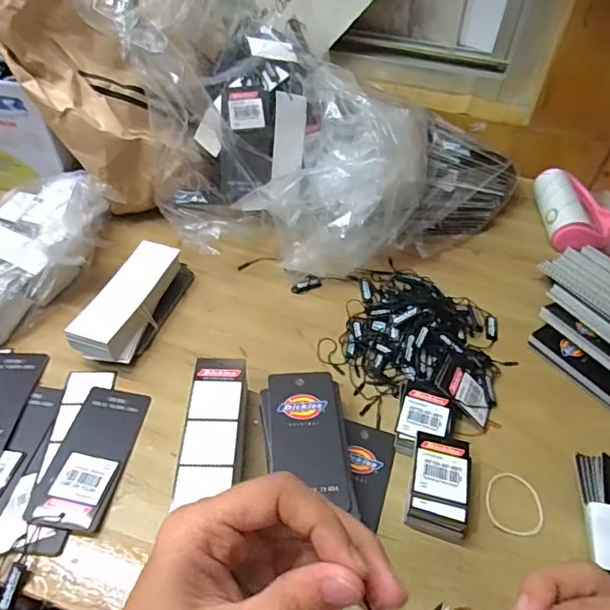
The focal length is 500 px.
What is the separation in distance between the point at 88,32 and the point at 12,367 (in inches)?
13.10

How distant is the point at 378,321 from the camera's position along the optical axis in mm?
457

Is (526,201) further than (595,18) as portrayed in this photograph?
Yes

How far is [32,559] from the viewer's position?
0.32 metres

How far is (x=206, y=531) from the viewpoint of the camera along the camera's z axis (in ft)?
0.55

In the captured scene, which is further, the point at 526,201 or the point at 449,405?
the point at 526,201

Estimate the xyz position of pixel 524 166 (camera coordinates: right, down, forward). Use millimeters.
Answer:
(282, -177, 644)

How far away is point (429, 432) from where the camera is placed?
37.3 centimetres

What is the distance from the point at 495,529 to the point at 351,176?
1.013 ft

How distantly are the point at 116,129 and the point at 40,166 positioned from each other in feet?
0.43

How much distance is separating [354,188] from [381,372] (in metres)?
0.17

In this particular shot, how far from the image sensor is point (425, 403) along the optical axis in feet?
1.28

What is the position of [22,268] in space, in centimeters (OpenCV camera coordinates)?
(-24.4, -3.2, 43.3)

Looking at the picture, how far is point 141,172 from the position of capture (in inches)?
20.23

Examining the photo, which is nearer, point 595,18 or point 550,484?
point 550,484

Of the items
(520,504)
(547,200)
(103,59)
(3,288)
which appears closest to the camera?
(520,504)

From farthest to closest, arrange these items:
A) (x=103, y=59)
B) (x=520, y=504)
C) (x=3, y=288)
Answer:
(x=103, y=59), (x=3, y=288), (x=520, y=504)

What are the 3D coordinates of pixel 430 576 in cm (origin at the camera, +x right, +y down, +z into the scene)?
(8.2, 17.7, 32.8)

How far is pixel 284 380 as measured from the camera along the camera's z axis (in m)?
0.39

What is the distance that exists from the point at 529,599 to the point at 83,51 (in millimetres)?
560

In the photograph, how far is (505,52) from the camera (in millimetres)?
624

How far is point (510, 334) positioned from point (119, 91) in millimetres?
447

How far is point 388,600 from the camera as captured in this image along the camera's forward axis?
0.16 meters
